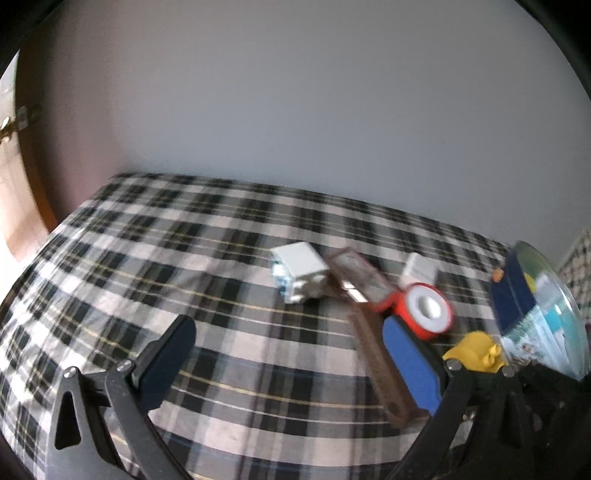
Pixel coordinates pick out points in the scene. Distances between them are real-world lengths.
Q1. What's the as-the-crow-flies distance from the spot at pixel (317, 298) to the spot at pixel (337, 216)? Use a full sentence.
A1. The distance separating the spot at pixel (317, 298) and the spot at pixel (337, 216) is roughly 0.141 m.

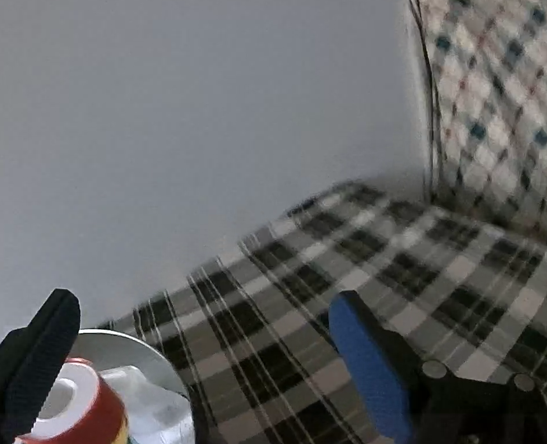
Q2. What's the as-the-crow-flies distance from the spot at pixel (184, 82) to the spot at pixel (362, 247)? Use a full sentence.
A2. The distance separating the spot at pixel (184, 82) and the spot at pixel (362, 247) is roughly 0.241 m.

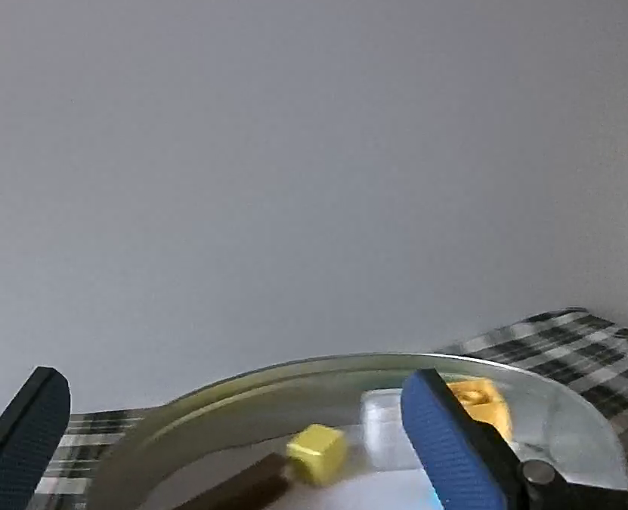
Q3. What's the as-the-crow-flies distance from the spot at pixel (462, 178) to the spot at pixel (490, 463)? Use a full sentence.
A3. The distance separating the spot at pixel (462, 178) and the spot at pixel (490, 463) is roughly 0.417 m.

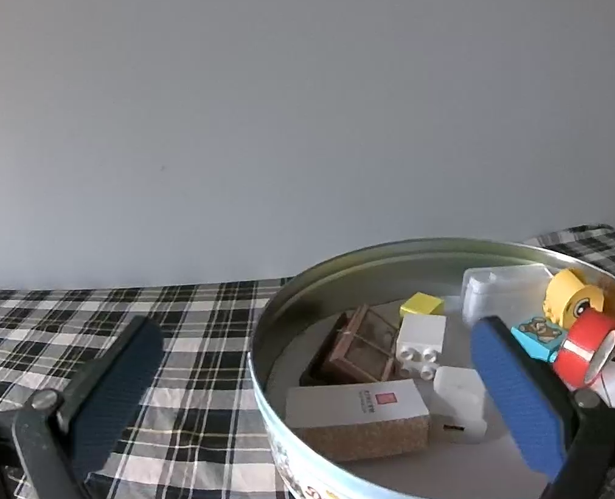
Q4. What's the as-the-crow-flies distance from the spot at pixel (594, 208) to the spot at pixel (508, 2)? Use a full sentence.
A4. The distance separating the spot at pixel (594, 208) and the spot at pixel (508, 2) is roughly 0.334 m.

